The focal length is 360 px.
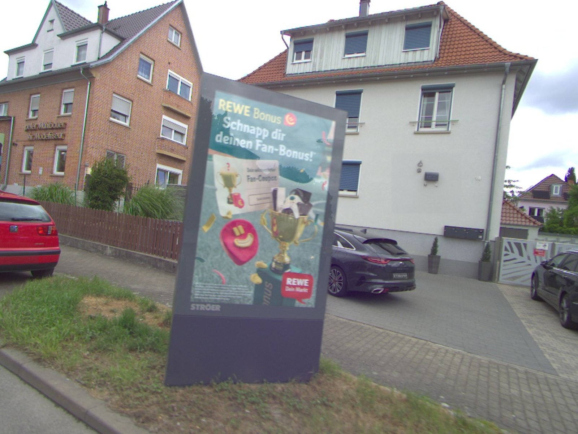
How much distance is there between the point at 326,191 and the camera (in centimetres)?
334

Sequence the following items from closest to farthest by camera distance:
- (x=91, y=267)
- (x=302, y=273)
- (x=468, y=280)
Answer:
(x=302, y=273) → (x=91, y=267) → (x=468, y=280)

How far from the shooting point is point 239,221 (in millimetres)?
3041

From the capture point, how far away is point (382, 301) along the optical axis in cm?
763

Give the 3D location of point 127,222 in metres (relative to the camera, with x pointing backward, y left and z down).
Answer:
(-9.02, 4.15, 0.15)

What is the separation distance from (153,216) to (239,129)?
25.7 feet

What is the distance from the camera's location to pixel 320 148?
3.33 m

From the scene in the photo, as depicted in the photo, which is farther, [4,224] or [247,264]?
[4,224]

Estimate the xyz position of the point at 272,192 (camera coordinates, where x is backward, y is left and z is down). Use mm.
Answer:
(-3156, 147, -209)

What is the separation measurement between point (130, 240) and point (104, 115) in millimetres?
13217

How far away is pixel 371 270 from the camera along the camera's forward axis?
706 cm

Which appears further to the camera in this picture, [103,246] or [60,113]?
[60,113]

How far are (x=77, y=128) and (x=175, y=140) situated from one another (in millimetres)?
6162

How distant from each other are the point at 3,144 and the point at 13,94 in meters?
3.51

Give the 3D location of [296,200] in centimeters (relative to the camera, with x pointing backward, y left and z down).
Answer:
(-326, -6, -15)

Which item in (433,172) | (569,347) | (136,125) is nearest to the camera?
(569,347)

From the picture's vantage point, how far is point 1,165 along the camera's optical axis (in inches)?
872

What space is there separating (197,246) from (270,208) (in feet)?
2.34

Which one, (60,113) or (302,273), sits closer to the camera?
(302,273)

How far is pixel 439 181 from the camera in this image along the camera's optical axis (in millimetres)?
13422

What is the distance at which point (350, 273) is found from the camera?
7282 mm

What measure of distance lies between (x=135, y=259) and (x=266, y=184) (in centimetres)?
673

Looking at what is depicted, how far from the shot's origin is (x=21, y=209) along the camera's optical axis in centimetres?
663
